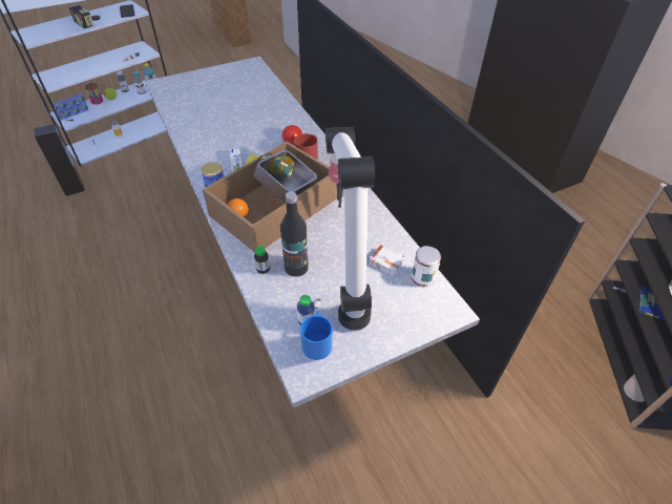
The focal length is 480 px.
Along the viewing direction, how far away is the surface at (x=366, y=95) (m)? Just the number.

2.1

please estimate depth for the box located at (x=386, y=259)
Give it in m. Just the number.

1.5

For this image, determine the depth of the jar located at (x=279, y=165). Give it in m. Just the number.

1.6

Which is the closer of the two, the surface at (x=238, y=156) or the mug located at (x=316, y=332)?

mug located at (x=316, y=332)

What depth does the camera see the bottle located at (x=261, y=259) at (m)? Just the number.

1.5

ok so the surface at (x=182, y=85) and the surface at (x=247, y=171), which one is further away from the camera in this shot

surface at (x=182, y=85)

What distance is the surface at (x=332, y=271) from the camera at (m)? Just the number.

1.5

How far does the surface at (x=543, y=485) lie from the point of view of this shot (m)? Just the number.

1.8

